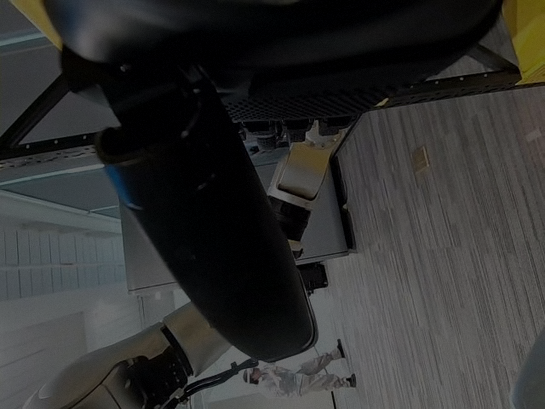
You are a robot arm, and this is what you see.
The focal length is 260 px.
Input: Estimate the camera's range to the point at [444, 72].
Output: 39.3 inches
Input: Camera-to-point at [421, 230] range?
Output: 52.4 inches
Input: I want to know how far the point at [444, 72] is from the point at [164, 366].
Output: 50.3 inches
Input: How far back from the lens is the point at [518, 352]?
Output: 34.3 inches
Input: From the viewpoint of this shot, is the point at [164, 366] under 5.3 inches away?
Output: no
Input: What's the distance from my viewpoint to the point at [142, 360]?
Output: 10.6 inches
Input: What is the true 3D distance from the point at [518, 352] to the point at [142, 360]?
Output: 47.5 inches
